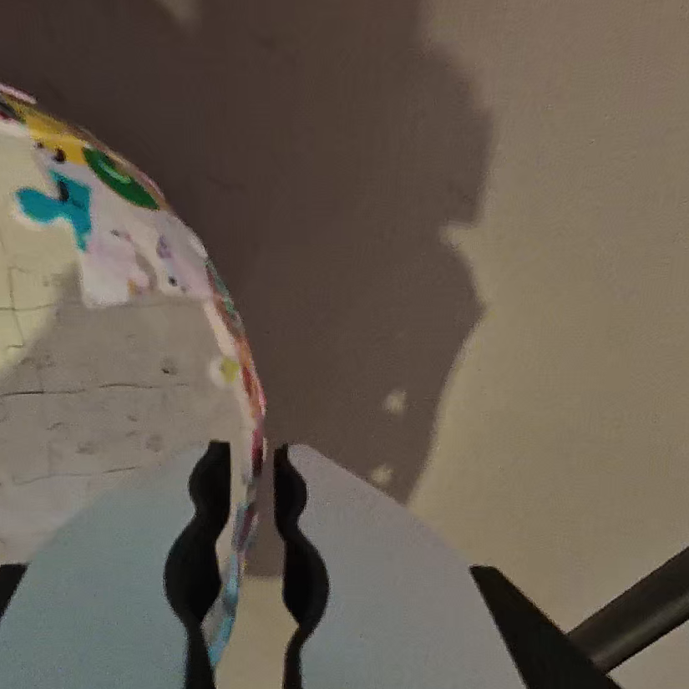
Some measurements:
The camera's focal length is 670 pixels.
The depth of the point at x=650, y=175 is 18.3 cm.
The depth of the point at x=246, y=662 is 22.2 cm.
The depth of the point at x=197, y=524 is 9.6 cm.
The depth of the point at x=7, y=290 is 18.0 cm.
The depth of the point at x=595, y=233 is 18.6 cm.
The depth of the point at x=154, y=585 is 8.2 cm.
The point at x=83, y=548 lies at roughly 8.8 cm from the camera.
